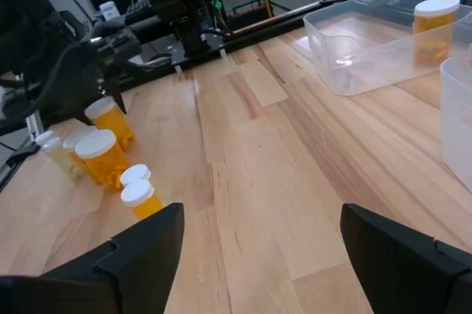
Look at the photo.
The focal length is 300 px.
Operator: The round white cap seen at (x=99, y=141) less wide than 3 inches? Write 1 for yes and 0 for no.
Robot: 1
